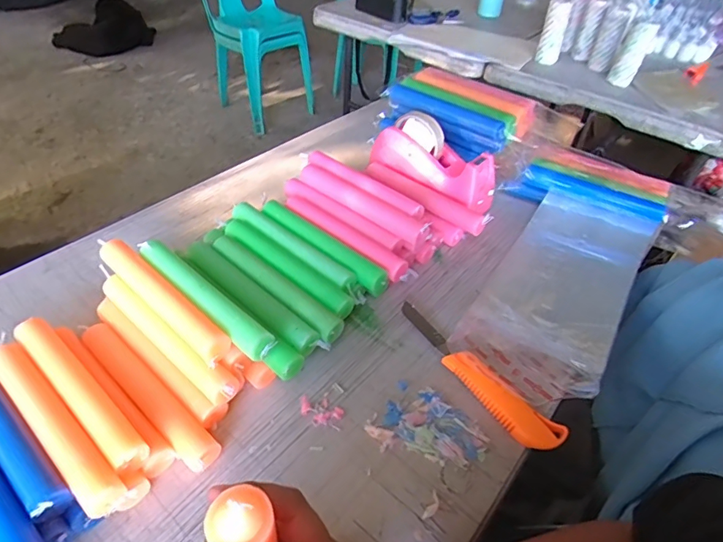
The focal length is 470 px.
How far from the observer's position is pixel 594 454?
1.989 feet

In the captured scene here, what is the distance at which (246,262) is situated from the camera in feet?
1.744

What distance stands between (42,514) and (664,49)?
1.507 meters

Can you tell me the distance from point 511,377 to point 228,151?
78.33 inches

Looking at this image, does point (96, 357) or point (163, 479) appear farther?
point (96, 357)

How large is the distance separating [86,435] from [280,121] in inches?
78.67

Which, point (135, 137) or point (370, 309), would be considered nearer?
point (370, 309)

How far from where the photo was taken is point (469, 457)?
0.431m

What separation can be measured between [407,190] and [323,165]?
0.126 m

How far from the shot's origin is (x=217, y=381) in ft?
1.364

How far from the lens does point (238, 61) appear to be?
2.362 meters

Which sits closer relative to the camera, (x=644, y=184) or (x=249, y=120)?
(x=644, y=184)

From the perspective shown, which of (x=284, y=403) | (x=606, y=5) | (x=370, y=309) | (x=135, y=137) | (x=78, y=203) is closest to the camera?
(x=284, y=403)

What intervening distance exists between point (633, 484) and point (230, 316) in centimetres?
47.9

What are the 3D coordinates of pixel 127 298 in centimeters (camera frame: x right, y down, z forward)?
(-24.1, 2.9, 48.0)

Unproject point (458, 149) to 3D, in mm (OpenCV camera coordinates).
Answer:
(154, -194, 746)

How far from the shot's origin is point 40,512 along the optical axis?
33.6 centimetres

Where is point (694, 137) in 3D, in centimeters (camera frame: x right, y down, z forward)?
(71.7, -28.7, 100.5)

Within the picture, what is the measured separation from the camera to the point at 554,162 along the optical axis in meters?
0.718

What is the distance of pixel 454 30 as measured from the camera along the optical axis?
1244 mm

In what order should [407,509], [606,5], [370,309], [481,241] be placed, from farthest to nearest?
[606,5] → [481,241] → [370,309] → [407,509]

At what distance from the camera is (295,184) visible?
0.646 m

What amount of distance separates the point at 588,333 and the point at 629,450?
6.26 inches
